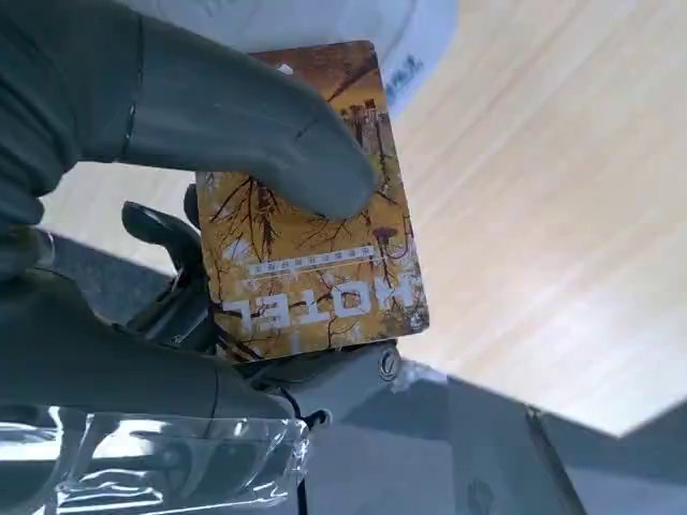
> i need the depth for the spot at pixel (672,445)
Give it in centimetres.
Its depth is about 262.1 cm.
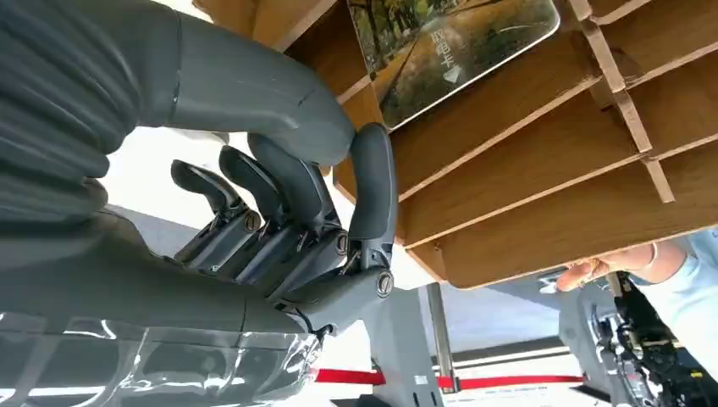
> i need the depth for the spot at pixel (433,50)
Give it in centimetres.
Its depth is about 10.6 cm.
